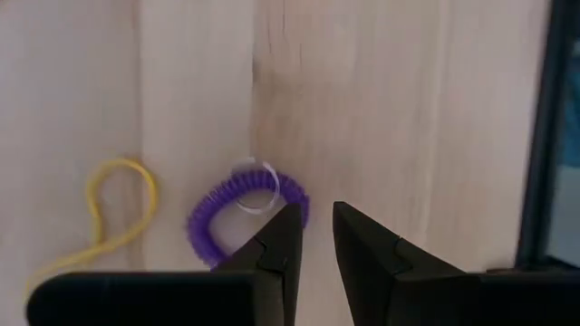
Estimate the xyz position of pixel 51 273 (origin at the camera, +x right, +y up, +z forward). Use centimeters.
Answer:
(-10.2, -4.6, 12.3)

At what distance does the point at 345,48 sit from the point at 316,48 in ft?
0.04

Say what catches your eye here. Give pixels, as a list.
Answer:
- yellow band (110, 217)
- clear ring (276, 187)

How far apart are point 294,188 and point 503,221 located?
0.12m

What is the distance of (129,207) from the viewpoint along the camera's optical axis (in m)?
0.12

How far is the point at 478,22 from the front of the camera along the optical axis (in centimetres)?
14.3

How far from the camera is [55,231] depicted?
0.397ft

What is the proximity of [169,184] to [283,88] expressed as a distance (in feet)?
0.21

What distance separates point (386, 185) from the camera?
14.4 cm

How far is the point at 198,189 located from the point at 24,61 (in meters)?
0.08

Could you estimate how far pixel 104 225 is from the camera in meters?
0.12

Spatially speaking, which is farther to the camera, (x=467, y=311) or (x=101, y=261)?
(x=101, y=261)

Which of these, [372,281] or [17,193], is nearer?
[372,281]

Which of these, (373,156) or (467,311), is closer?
(467,311)

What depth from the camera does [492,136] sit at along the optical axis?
15.1 centimetres

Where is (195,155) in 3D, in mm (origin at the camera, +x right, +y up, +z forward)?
(-42, 4, 127)

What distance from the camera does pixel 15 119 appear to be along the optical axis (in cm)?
11.4

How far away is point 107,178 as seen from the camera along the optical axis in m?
0.12
